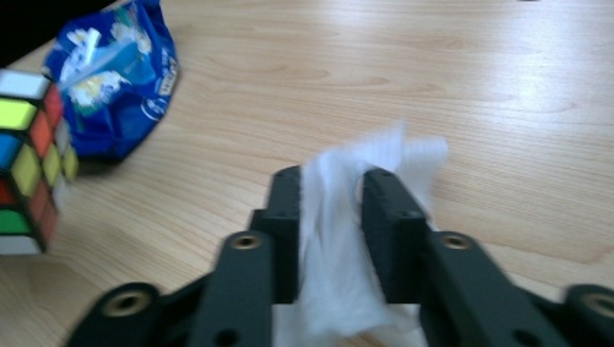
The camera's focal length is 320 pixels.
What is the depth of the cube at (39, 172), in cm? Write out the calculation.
True span ≈ 7.5 cm
Opposite edges: (39, 75), (39, 252)
Apparent span = 252 - 75 = 177 px
Distance from the camera = focal length × true span / apparent span = 320 × 7.5 / 177 = 13.6 cm
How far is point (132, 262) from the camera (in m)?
0.18
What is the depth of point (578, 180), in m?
0.16
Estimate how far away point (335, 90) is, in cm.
24.6
